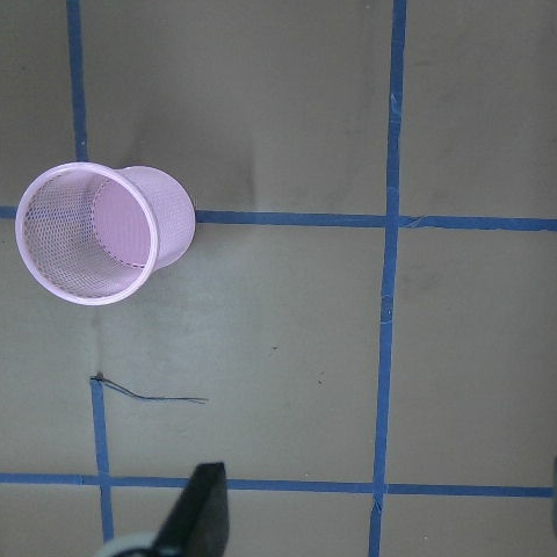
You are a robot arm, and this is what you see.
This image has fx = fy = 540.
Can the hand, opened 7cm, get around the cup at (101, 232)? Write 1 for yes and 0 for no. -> 0
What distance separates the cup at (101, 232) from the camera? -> 43.0cm
